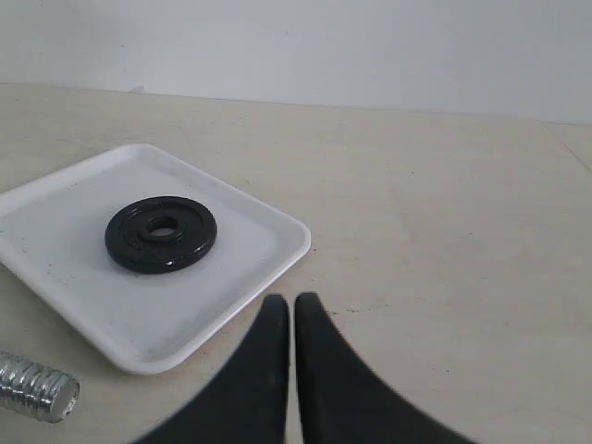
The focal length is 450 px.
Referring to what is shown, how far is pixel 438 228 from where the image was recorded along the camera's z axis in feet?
1.464

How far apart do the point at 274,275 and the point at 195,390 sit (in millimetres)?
110

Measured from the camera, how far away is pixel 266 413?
68 millimetres

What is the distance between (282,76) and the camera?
0.655 meters

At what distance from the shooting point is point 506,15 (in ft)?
1.891

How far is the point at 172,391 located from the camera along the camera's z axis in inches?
11.22

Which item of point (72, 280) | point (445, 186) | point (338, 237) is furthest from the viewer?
point (445, 186)

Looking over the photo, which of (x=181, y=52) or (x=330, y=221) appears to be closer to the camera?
(x=330, y=221)

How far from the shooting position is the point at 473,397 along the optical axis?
0.296m

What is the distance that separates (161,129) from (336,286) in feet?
1.105

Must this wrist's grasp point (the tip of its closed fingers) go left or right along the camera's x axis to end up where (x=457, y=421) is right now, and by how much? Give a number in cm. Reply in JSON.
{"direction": "right", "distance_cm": 9.9}

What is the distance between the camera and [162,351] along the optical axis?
30.8 centimetres

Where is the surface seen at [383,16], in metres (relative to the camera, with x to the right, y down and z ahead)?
(0.116, -0.242, 0.593)

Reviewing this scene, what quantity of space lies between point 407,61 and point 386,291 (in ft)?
1.244

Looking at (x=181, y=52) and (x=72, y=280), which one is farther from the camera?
(x=181, y=52)

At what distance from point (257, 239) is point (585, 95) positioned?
0.521 m

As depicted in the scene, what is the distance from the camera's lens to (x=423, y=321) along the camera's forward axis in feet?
1.135

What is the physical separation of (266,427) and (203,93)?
0.661 metres

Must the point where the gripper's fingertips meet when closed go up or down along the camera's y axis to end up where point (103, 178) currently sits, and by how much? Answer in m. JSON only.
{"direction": "up", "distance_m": 0.059}

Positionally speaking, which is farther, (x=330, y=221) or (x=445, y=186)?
(x=445, y=186)

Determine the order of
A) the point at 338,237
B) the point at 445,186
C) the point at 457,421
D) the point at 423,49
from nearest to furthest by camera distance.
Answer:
the point at 457,421, the point at 338,237, the point at 445,186, the point at 423,49

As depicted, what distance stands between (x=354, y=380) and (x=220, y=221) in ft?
1.189

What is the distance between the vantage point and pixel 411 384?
0.984ft

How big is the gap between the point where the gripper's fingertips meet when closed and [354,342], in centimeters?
21.8

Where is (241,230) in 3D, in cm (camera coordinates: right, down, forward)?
(-4.8, 2.5, 42.1)

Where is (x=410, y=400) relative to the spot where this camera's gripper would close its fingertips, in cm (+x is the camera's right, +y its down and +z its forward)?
(7.2, 9.1, 17.1)

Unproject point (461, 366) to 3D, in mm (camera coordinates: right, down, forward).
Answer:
(114, 112, 315)
